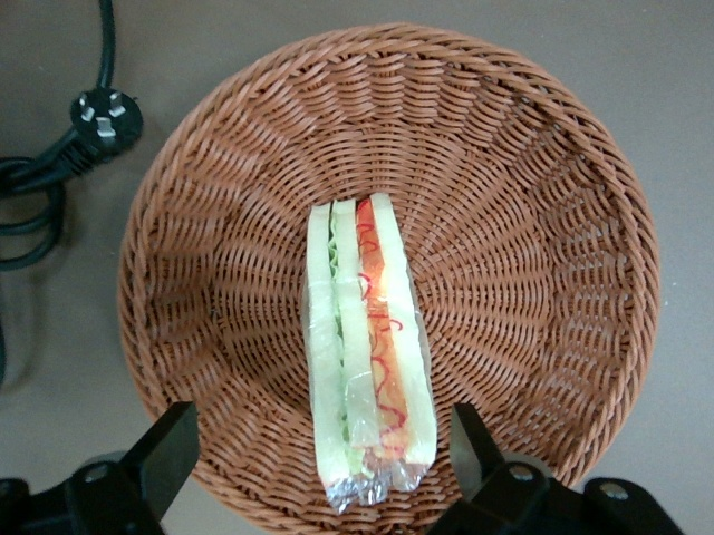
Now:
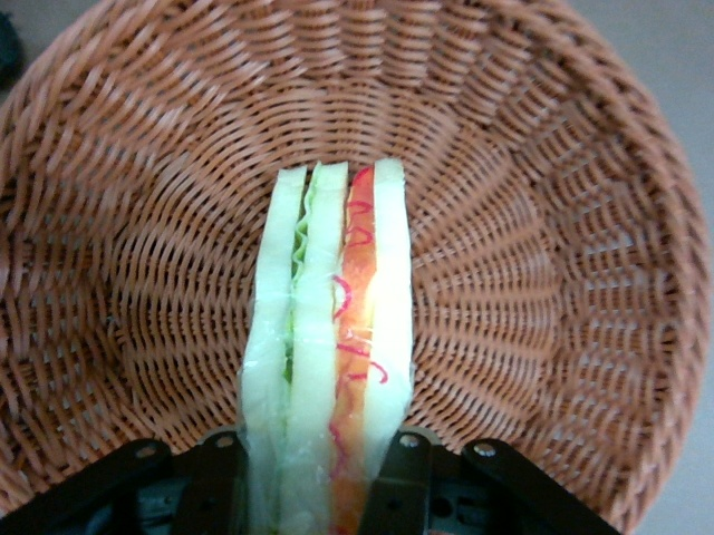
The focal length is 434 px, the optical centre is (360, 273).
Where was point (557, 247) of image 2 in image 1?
[547, 238]
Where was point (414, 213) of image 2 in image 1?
[433, 220]
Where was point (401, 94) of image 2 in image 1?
[418, 129]
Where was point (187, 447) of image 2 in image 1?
[275, 402]
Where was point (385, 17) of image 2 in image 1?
[403, 80]
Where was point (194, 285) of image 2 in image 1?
[273, 283]
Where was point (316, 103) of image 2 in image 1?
[355, 142]
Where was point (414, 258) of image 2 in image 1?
[434, 254]
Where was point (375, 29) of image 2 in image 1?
[396, 88]
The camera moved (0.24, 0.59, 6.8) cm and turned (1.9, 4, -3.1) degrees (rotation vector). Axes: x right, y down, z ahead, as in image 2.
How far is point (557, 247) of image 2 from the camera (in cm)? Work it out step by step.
Match in image 1: (547, 238)
Lens distortion: small
Corrected for the turn = (547, 238) rotated by (-1.9, -4, 3.1) degrees = (513, 262)
Disparity in x = 513 - 557 = -44 px
Pixels from centre = 513 - 360 = 153 px
Depth = (focal length × move right - pixels from centre × move ahead) / disparity = (434 × 0.24 - 153 × 6.8) / (-44) = (104.16 - 1040.4) / (-44) = -936.24 / (-44) = 21.3 cm
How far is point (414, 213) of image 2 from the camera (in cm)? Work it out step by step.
Match in image 1: (433, 220)
Lens distortion: small
Corrected for the turn = (433, 220) rotated by (-1.9, -4, 3.1) degrees = (404, 238)
Disparity in y = 238 - 213 = 25 px
Pixels from centre = 238 - 273 = -35 px
Depth = (focal length × move down - pixels from centre × move ahead) / disparity = (434 × 0.59 - (-35) × 6.8) / 25 = (256.06 - (-238)) / 25 = 494.06 / 25 = 19.8 cm
